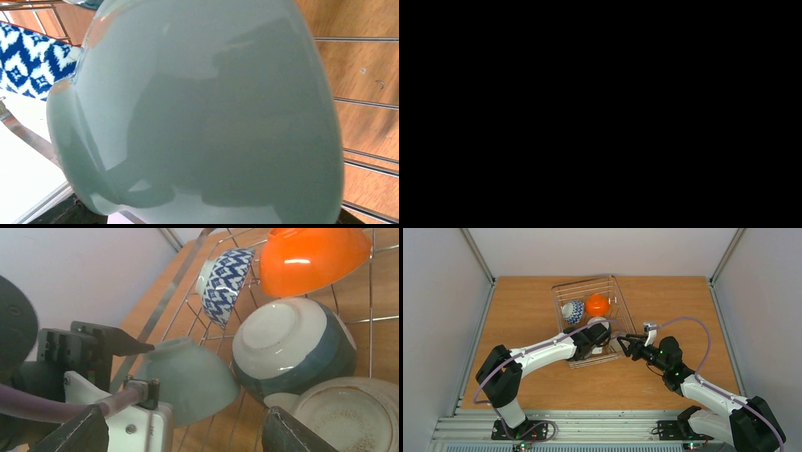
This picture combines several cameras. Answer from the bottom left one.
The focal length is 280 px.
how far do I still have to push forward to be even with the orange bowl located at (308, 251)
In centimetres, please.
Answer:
20 centimetres.
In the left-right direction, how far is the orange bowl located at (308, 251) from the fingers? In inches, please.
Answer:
Right 5 inches.
